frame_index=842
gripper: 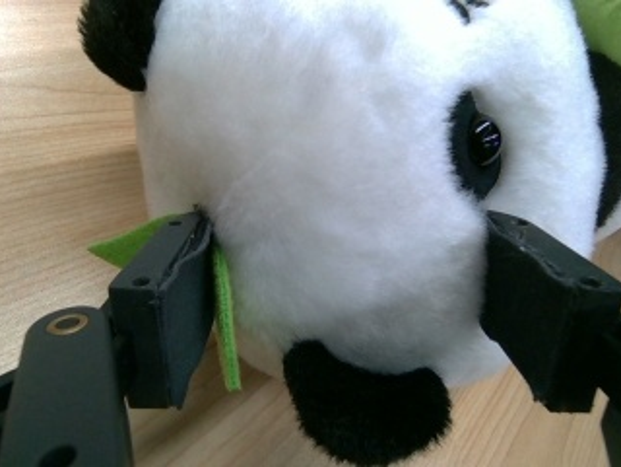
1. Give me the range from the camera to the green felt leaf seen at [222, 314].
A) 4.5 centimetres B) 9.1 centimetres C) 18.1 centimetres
B
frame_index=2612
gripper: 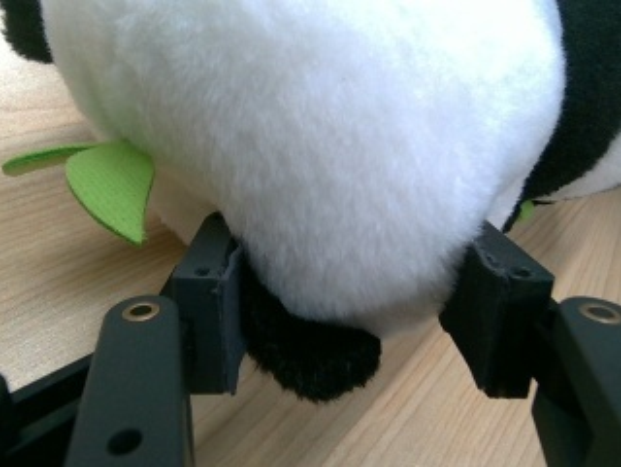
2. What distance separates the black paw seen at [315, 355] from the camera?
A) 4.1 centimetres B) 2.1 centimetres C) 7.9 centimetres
C
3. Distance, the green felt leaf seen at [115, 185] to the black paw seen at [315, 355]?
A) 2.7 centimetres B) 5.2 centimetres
B
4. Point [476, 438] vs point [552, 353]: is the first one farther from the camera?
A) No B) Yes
B
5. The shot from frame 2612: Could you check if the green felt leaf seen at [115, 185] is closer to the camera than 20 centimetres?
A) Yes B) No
A
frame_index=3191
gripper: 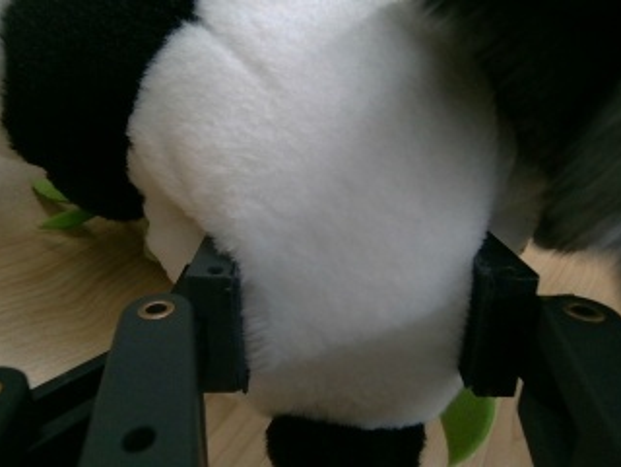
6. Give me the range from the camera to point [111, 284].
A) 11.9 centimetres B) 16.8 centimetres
B
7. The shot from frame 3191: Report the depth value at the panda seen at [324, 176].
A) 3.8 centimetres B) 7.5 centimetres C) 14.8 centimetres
B
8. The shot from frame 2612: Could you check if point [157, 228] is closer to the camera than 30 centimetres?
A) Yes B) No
A
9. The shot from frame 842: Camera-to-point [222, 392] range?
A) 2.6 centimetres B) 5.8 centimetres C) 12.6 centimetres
C
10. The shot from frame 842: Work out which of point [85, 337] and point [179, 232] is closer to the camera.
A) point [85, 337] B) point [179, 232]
A
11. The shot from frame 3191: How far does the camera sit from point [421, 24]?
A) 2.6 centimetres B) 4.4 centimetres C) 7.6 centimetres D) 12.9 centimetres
C
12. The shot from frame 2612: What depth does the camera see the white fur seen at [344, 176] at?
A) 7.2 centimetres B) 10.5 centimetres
A
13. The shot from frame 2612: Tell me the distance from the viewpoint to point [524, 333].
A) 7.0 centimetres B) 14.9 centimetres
A
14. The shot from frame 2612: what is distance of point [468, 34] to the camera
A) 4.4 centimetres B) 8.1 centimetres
B
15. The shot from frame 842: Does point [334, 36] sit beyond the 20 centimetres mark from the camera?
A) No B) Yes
A
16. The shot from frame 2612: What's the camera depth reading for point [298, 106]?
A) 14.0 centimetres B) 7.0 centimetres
B
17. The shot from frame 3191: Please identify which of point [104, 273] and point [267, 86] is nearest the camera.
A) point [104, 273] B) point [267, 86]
B
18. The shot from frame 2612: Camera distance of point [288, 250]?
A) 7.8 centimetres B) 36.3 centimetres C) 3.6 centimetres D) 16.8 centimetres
A
